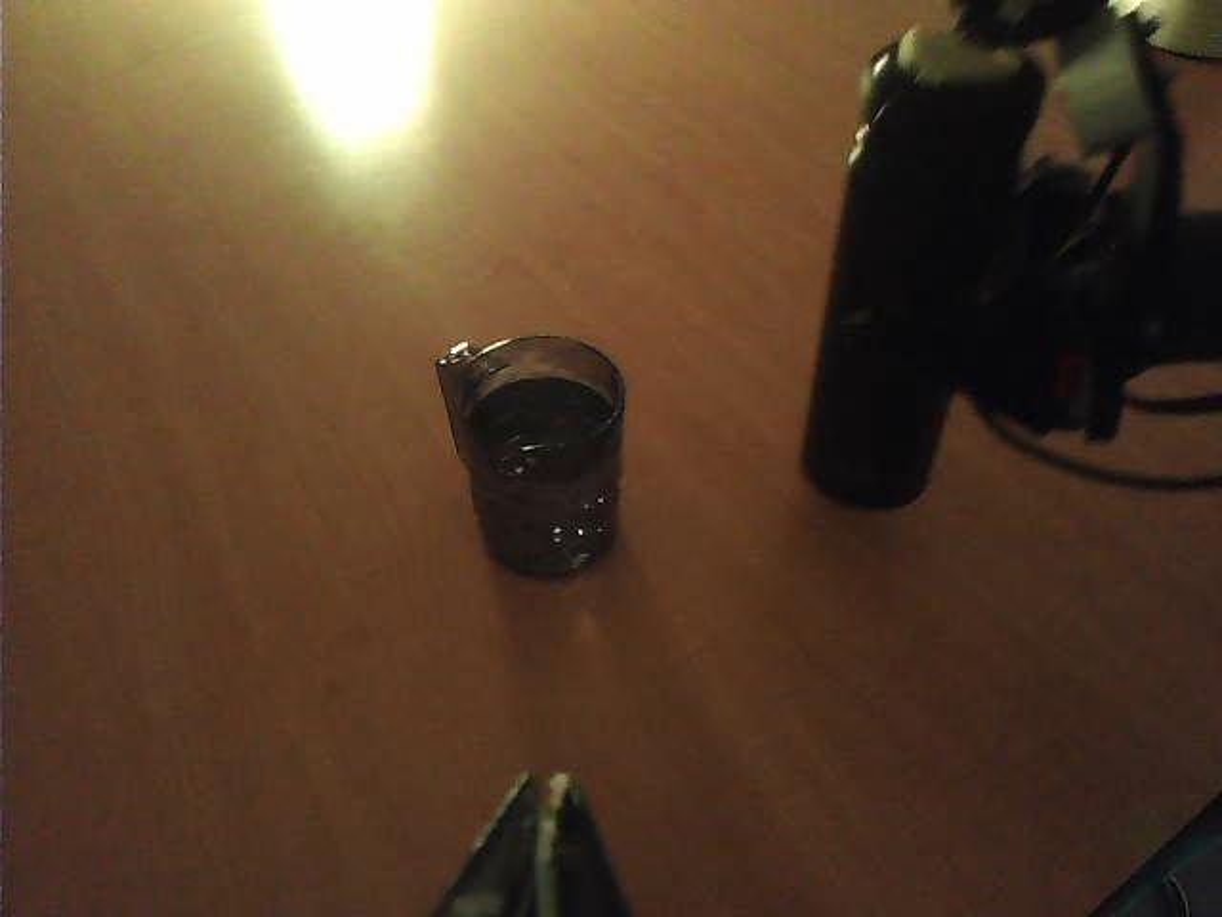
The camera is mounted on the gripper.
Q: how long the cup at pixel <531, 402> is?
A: About 12.0 cm
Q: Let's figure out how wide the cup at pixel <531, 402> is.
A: About 7.3 cm
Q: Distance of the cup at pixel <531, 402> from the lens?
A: About 44.1 cm
